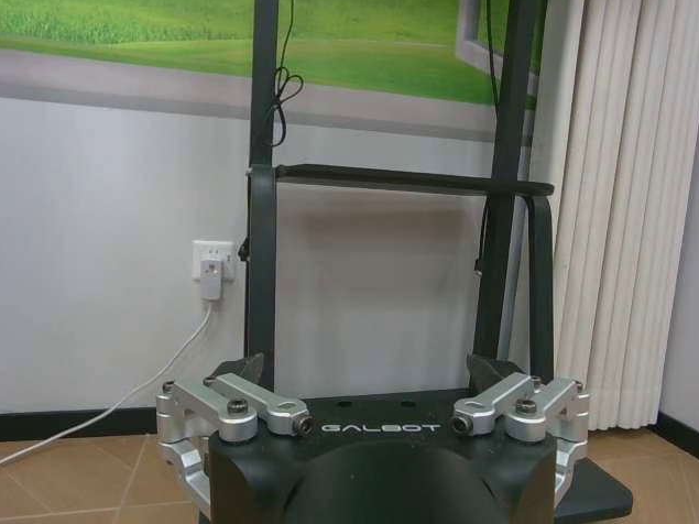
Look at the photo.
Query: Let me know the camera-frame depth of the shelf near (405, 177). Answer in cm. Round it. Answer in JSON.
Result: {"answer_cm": 68}
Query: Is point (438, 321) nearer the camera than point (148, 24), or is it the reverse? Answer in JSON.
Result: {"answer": "point (148, 24)"}
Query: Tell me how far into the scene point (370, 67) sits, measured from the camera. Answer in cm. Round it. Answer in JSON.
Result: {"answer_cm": 93}
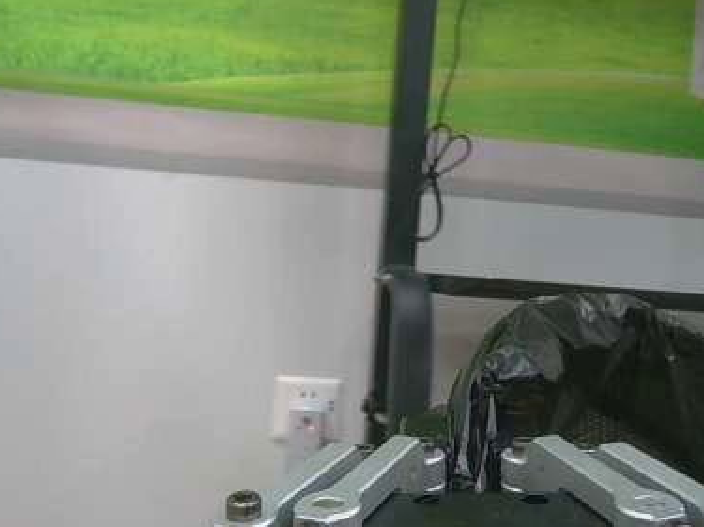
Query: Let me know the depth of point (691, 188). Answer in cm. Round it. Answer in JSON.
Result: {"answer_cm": 102}
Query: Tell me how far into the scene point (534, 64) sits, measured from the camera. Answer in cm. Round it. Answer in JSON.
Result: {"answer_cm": 100}
